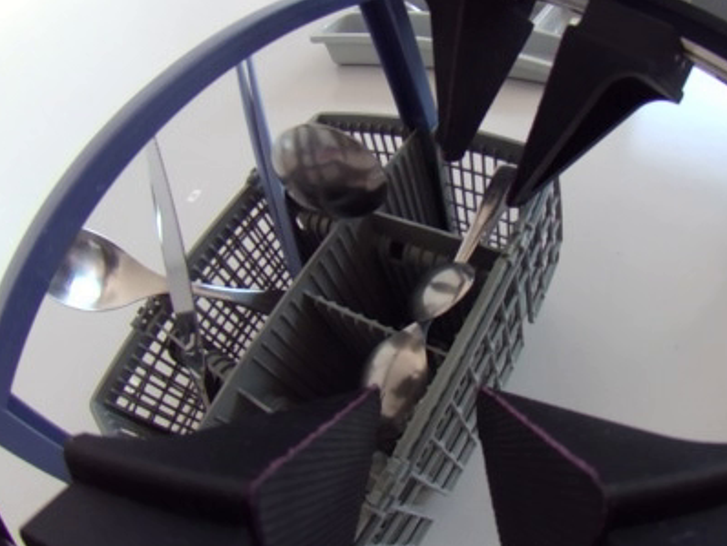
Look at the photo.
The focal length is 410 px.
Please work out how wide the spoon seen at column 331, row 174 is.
30 mm
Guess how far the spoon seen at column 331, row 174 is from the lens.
137 mm
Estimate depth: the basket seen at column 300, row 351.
178 mm
